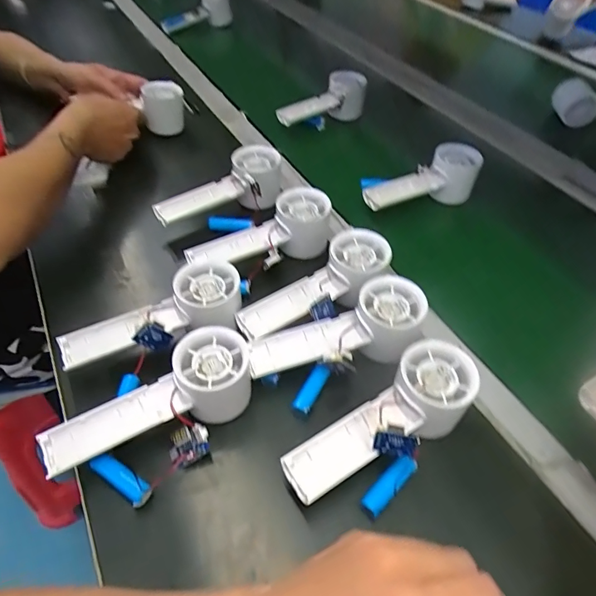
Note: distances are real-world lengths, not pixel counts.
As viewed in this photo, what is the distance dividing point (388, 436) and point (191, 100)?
0.619 meters

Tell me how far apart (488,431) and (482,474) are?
3.5 cm

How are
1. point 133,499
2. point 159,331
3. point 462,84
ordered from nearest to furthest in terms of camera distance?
1. point 133,499
2. point 159,331
3. point 462,84

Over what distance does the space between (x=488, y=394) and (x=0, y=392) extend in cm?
72.0

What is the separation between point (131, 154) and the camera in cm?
59.8

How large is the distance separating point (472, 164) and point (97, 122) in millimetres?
464

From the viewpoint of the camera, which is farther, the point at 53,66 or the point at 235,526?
the point at 53,66

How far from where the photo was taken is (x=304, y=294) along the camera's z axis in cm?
43.0

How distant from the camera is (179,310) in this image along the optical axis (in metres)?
0.389

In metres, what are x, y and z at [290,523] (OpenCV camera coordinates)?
(-0.005, 0.159, 0.313)

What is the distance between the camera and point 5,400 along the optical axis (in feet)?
2.350

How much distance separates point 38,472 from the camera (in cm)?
85.8

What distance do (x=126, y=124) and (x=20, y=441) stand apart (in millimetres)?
615

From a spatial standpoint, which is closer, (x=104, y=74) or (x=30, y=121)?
(x=104, y=74)

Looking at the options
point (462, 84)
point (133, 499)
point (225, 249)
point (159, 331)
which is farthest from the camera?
point (462, 84)

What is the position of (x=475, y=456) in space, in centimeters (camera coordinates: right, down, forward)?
(14.7, 13.1, 36.7)

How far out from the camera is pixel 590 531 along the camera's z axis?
31.7 centimetres

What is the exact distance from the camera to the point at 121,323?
0.386 m

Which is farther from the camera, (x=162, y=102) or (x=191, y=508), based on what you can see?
(x=162, y=102)

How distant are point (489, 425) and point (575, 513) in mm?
80

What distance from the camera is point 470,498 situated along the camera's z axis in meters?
0.362

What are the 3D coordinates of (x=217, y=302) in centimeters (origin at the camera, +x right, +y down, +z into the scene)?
(-6.9, 0.3, 37.6)

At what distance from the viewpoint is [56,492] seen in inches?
35.69
